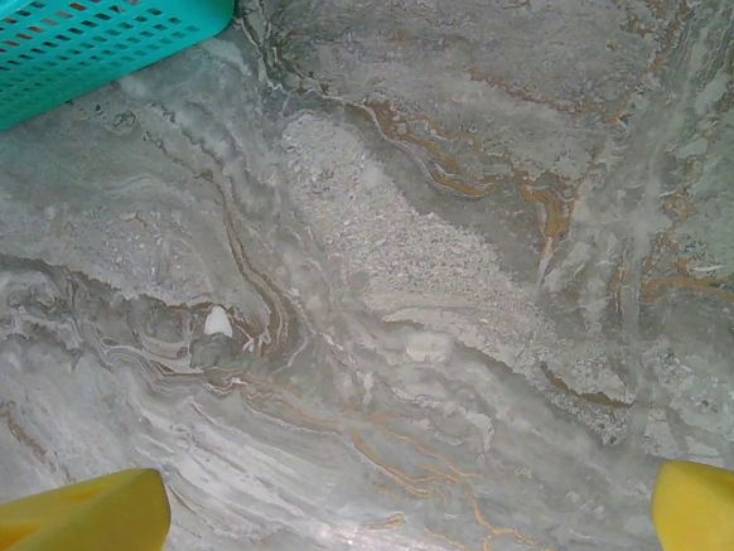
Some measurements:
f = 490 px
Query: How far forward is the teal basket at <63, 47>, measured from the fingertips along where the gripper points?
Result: 0.234 metres
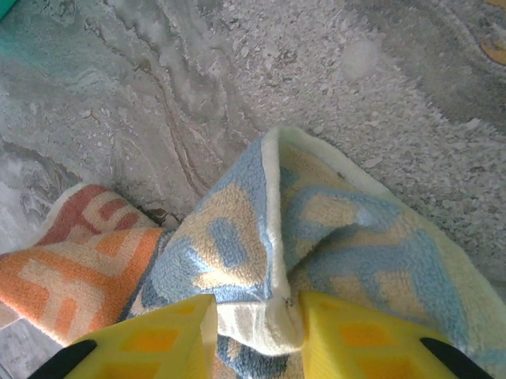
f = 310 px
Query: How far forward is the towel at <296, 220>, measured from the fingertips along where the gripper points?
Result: 0.012 metres
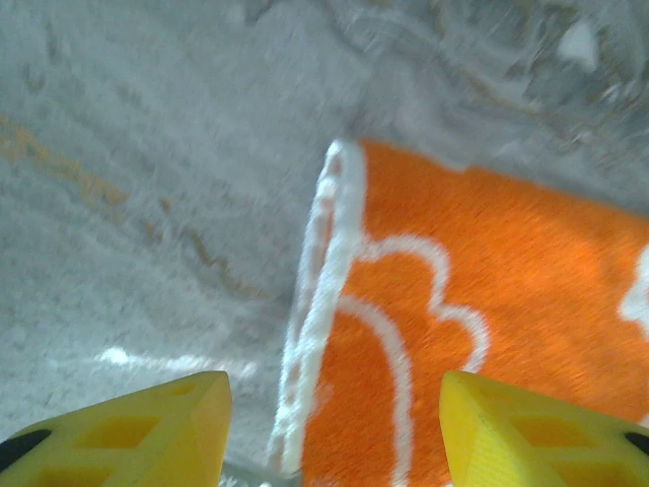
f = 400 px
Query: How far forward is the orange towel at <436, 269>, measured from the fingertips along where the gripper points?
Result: 0.052 metres
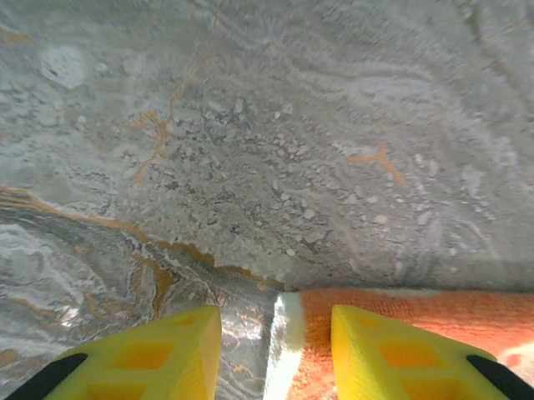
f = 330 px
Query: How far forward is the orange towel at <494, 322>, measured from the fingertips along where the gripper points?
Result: 0.012 metres
